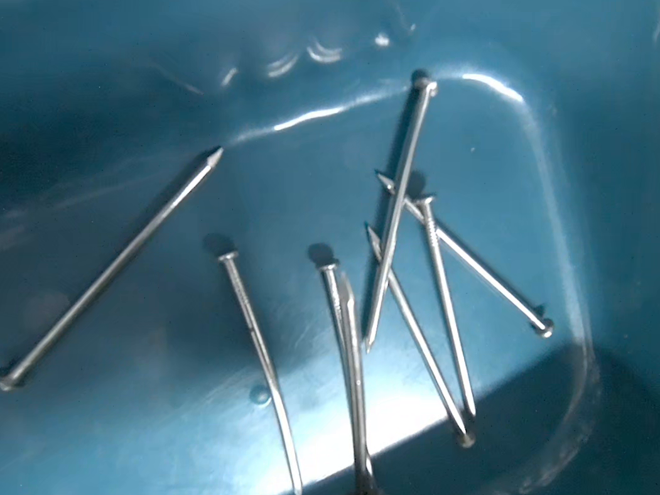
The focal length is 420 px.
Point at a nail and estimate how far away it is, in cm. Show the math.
Pixel: (227, 258)
Edges: (226, 252), (302, 487)
Apparent size = sqrt((302 - 226)^2 + (487 - 252)^2) = 247 px
Actual size: about 7.1 cm
Depth = focal length * actual size / apparent size = 420 * 7.1 / 247 = 12.1 cm
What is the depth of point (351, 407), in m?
0.13
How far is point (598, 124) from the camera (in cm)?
11.3
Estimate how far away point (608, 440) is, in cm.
14.2
